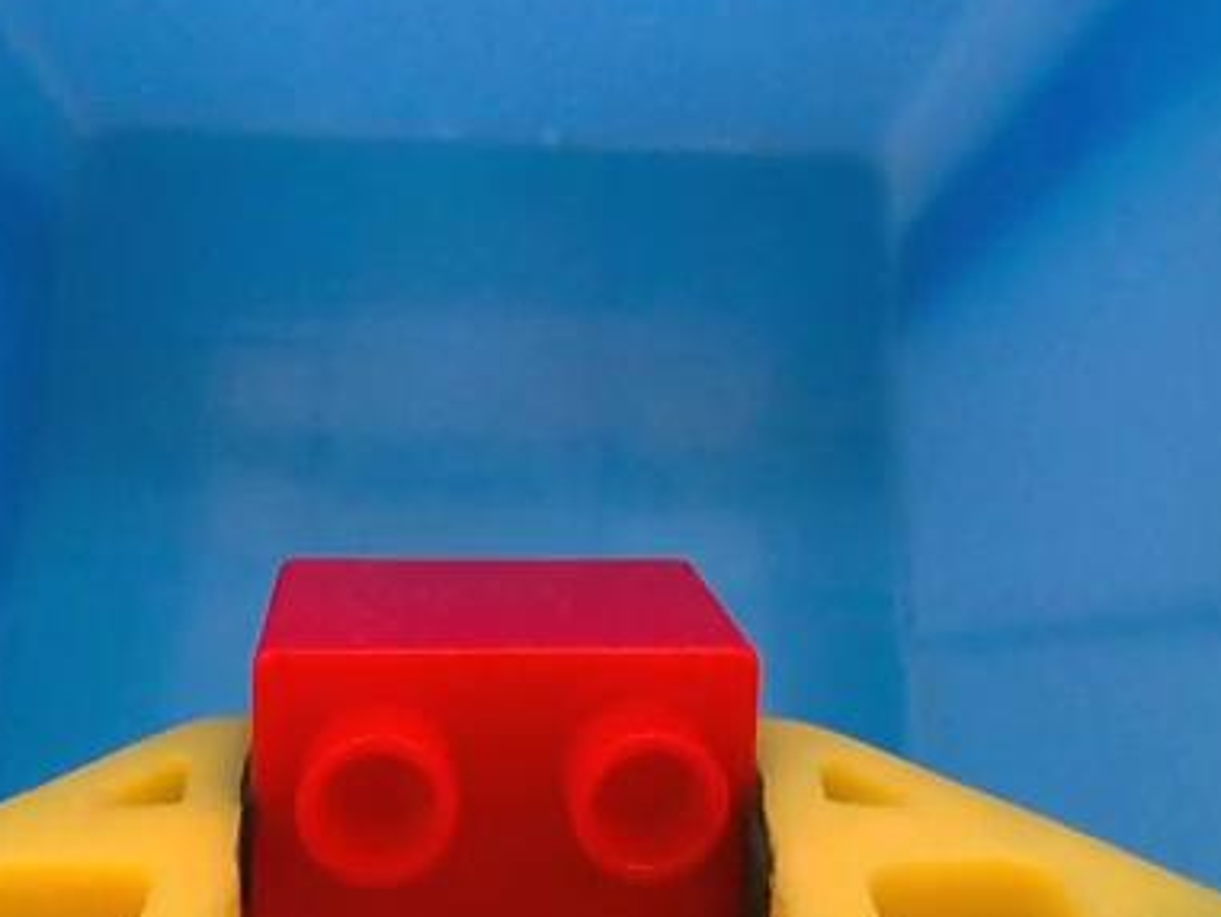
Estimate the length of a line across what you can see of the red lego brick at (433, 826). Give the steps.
Physical span ≈ 3.1 cm
Edge pixels: (244, 825), (751, 830)
Apparent span = √((751 − 244)² + (830 − 825)²) = 507 px
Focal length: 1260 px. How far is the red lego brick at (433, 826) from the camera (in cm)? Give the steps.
Depth = focal length × physical span / apparent span = 1260 × 3.1 / 507 = 7.7 cm
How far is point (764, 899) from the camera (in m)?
0.077
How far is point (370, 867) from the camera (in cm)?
7.3
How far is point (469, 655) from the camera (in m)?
0.075
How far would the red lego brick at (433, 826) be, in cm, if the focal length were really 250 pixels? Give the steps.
Depth = focal length × physical span / apparent span = 250 × 3.1 / 507 = 1.5 cm
